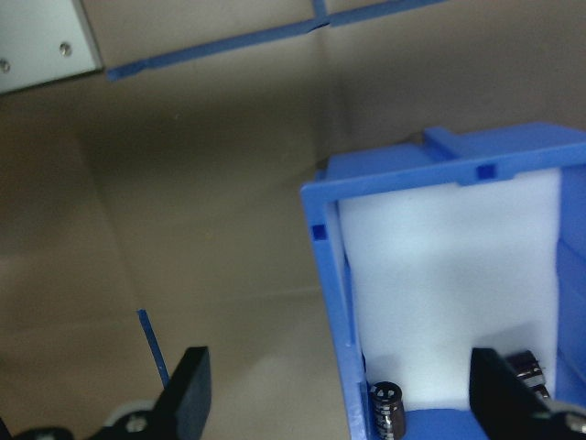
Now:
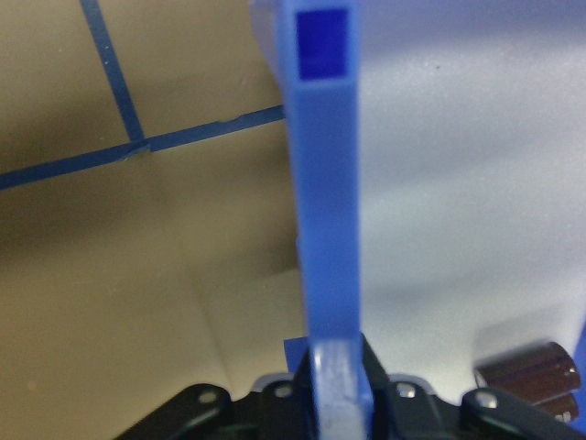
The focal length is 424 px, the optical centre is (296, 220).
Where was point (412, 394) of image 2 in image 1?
on the gripper
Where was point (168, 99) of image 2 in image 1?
out of view
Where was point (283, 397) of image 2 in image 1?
on the gripper
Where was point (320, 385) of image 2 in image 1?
moved
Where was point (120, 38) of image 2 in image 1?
out of view
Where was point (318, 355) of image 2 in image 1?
moved
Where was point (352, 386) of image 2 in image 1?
moved
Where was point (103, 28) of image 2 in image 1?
out of view
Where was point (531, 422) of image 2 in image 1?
on the gripper
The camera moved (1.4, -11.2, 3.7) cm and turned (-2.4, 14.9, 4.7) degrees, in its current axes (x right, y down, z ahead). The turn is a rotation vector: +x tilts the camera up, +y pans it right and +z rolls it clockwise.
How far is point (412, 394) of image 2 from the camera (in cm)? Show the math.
Same point in image 1: it moves with the camera, so can't triangulate
Estimated depth ≈ 10.3 cm
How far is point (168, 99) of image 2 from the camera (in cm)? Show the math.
Same point in image 1: out of view, so can't triangulate
Estimated depth ≈ 27.5 cm
